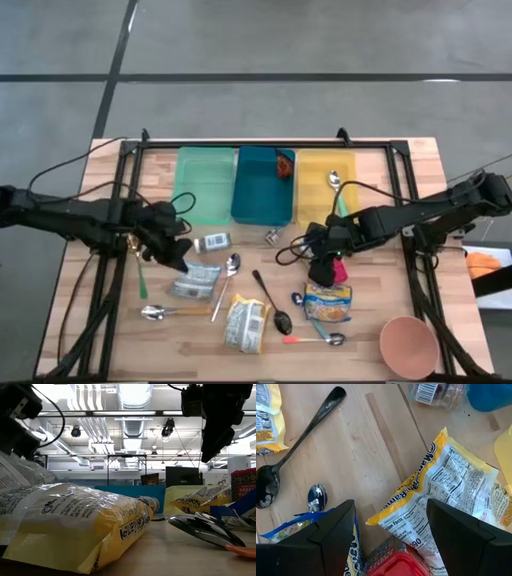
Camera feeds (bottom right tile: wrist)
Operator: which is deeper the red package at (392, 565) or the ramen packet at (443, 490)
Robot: The ramen packet
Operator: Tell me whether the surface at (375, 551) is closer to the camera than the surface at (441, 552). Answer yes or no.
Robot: No
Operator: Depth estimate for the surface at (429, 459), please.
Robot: ~0.182 m
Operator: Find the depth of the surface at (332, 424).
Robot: ~0.230 m
